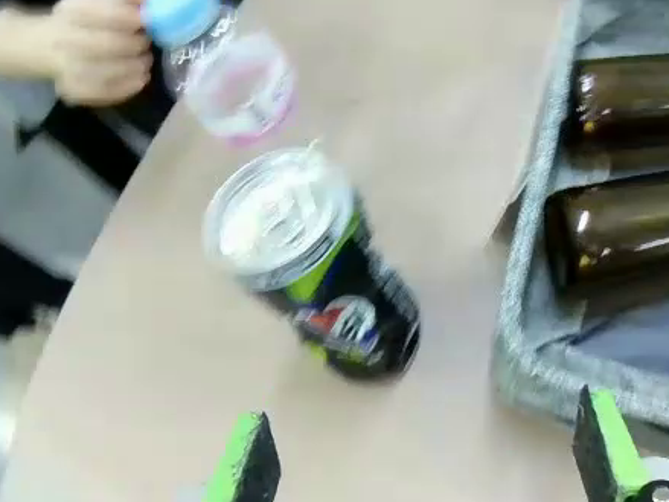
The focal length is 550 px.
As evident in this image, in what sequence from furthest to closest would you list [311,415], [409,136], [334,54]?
[334,54] → [409,136] → [311,415]

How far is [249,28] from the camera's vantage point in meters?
0.49

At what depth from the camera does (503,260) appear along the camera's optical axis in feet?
1.00

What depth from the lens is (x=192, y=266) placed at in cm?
37.4

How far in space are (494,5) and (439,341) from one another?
280 mm

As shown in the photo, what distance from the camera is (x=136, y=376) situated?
34.6 cm

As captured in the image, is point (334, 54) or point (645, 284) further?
point (334, 54)

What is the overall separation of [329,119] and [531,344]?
223 mm

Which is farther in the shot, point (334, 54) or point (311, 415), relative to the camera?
point (334, 54)

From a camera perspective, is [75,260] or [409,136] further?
[75,260]

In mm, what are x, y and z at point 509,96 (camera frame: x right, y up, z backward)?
(120, 106, -357)

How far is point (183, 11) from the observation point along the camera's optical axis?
23.3cm

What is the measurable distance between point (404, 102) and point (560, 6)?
0.511ft

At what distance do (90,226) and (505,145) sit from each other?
68.24 inches

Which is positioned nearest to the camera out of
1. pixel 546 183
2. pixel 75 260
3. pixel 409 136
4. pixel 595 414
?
pixel 595 414

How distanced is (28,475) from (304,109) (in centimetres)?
34.4

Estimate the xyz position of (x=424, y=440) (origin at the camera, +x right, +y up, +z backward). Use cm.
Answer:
(4.7, -9.7, -27.2)

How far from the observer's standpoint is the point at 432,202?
33.9 centimetres

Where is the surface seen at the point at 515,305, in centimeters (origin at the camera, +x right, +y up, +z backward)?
(6.9, -2.1, -20.2)

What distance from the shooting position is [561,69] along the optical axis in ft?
0.83

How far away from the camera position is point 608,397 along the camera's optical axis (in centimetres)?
12.5

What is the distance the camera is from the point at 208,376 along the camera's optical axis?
0.33 meters

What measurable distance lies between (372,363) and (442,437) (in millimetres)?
55
